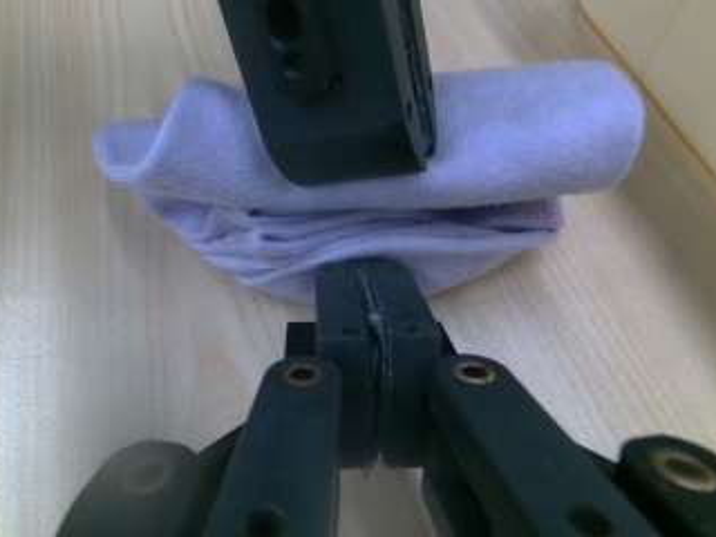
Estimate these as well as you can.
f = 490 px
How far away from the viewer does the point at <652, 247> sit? 124 millimetres or so.
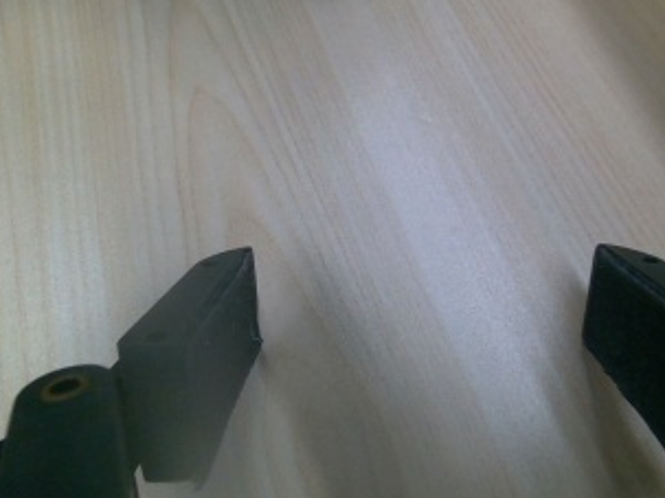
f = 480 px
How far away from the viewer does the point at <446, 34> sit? 135 millimetres or so.
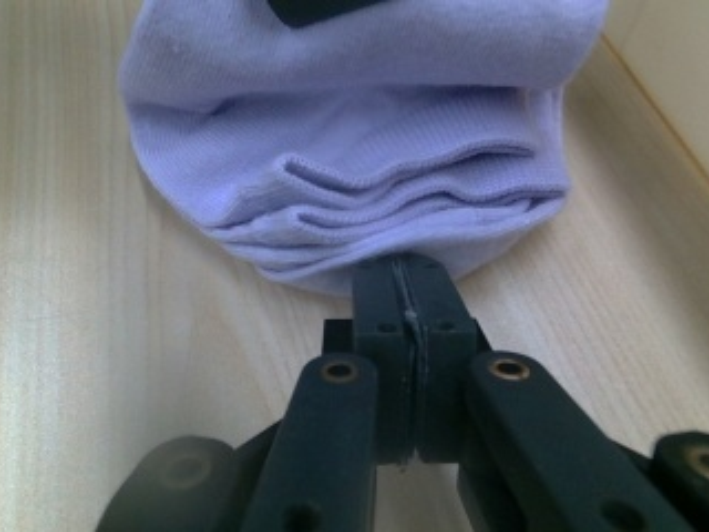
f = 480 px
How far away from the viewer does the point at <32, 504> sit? 99 millimetres or so.
